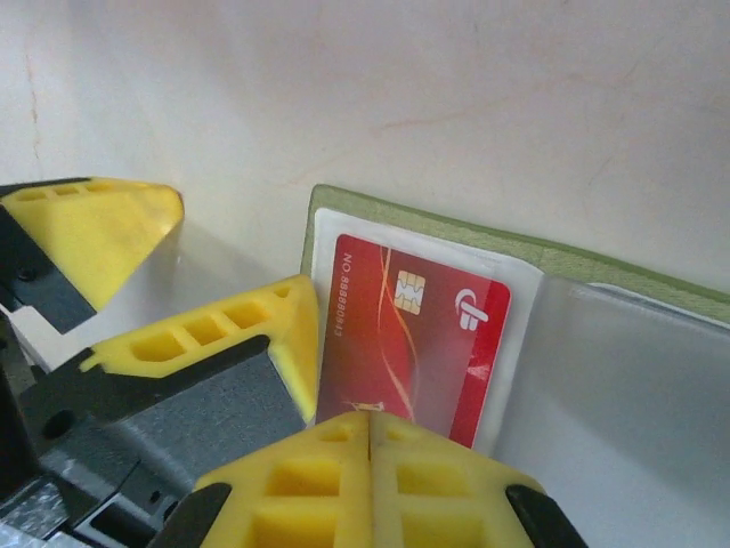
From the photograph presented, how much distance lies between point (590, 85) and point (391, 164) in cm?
5.4

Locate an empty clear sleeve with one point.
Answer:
(622, 377)

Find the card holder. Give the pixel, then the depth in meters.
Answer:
[456, 238], 0.123 meters

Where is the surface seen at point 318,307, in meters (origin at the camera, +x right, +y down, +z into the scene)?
(-0.015, 0.012, 0.158)

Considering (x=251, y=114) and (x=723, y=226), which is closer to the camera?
(x=723, y=226)

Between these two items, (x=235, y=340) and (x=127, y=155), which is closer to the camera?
(x=235, y=340)

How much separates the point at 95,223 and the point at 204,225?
4.3 cm

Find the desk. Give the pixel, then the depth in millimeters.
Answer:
[456, 91], 115 millimeters

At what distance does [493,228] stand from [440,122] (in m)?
0.032

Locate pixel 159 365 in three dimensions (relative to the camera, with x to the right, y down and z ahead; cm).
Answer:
(-4.4, 2.0, 9.6)

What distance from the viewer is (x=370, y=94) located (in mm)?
131

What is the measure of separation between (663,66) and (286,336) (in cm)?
10.0

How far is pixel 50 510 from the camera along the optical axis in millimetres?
98

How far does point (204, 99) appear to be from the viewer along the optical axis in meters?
0.176

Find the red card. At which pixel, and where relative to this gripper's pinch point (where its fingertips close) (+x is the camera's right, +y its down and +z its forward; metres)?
[411,337], offset (0.013, -0.014, 0.042)

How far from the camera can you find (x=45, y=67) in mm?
255

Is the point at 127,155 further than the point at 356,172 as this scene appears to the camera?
Yes

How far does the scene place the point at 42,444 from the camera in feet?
0.268

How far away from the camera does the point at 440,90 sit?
118 millimetres

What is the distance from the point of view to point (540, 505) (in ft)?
0.194

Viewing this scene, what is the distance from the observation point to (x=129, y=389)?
9.0 centimetres
